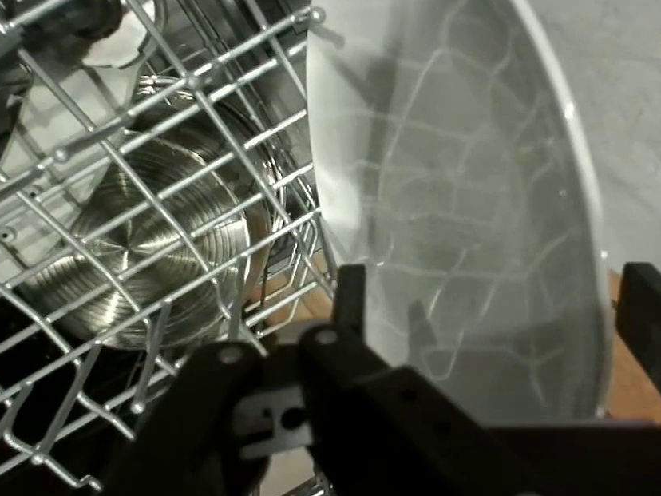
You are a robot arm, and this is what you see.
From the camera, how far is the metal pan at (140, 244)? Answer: About 498 mm
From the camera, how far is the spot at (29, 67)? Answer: About 245 mm
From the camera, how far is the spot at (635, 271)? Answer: About 148 mm
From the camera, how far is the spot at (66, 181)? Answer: About 305 mm
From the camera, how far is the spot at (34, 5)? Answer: About 243 mm
